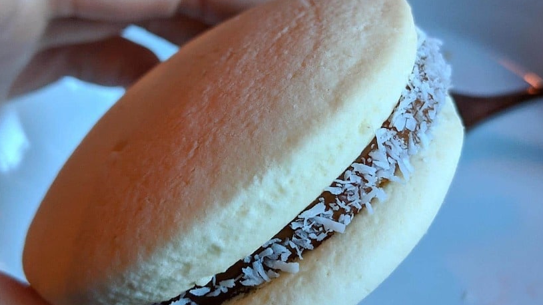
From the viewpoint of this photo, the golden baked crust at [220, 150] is 10.7 cm away.
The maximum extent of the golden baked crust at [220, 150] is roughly 6.3 cm.
